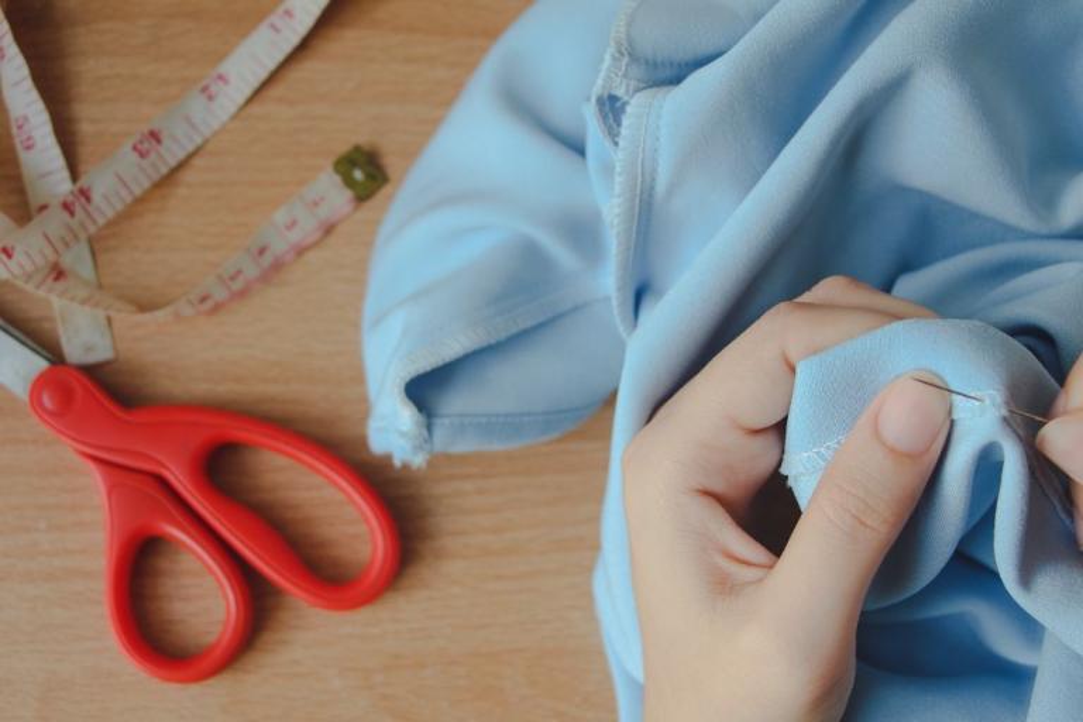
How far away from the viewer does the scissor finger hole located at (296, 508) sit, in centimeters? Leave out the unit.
51.0

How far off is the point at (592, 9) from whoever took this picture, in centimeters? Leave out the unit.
47.6

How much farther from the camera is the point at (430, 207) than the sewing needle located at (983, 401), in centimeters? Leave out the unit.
12.9

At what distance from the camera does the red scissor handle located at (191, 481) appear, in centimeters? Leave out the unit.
49.5

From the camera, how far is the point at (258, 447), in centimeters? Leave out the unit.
51.1

